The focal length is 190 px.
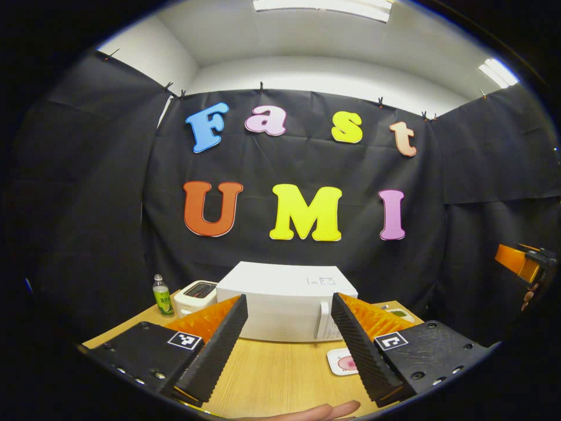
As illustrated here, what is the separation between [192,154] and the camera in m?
0.877

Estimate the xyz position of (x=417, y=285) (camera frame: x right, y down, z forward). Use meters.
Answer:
(0.763, 0.482, 0.761)

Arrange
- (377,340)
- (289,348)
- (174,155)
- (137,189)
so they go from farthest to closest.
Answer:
(174,155) → (137,189) → (289,348) → (377,340)

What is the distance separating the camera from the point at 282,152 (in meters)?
0.894

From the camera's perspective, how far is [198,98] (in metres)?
0.904

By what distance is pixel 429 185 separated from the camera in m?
0.806

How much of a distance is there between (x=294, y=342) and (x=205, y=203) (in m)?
0.766

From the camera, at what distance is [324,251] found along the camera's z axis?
83.6 cm

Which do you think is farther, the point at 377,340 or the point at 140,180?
the point at 140,180

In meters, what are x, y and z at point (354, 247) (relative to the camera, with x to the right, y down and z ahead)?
(0.348, 0.197, 0.819)

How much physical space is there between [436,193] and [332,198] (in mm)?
652

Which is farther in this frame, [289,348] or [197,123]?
[197,123]

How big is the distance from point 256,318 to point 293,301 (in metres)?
0.124

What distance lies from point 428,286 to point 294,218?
93.5cm

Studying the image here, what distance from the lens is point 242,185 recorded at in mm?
873

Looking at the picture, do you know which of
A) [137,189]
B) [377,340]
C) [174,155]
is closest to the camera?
[377,340]

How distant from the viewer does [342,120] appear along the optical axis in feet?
2.974

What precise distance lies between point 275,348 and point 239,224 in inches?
24.05

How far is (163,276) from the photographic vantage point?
792mm

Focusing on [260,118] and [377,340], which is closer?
[377,340]

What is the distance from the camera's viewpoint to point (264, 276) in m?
0.566

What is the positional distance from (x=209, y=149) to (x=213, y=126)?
0.169 metres

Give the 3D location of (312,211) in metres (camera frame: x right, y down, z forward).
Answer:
(0.151, 0.005, 0.859)
